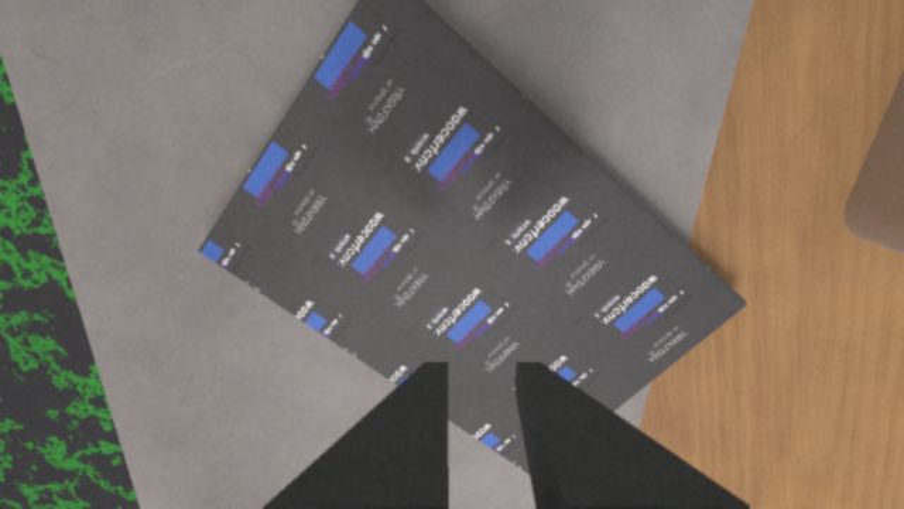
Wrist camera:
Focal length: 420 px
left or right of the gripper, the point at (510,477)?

right

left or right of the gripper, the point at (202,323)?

left

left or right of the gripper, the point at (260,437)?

left

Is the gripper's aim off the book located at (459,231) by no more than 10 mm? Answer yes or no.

no

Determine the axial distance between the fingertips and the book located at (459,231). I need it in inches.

2.6 in

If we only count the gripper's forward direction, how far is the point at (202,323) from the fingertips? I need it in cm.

8.3 cm

